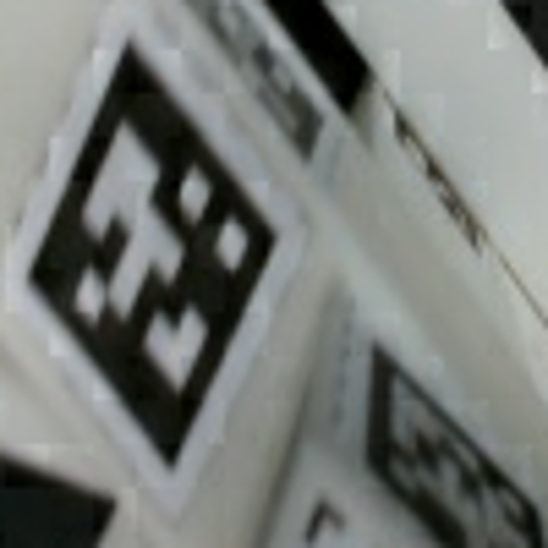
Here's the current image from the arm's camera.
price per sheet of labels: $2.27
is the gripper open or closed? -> can't tell, no clear gripper jaws in view
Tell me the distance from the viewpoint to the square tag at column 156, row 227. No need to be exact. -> ~0.10 m
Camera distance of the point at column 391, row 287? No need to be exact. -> ~0.10 m
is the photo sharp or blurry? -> it's quite blurry and pixelated.
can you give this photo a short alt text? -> blurry close-up of black and white marker tags on pale surfaces
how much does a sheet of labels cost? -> $2.27
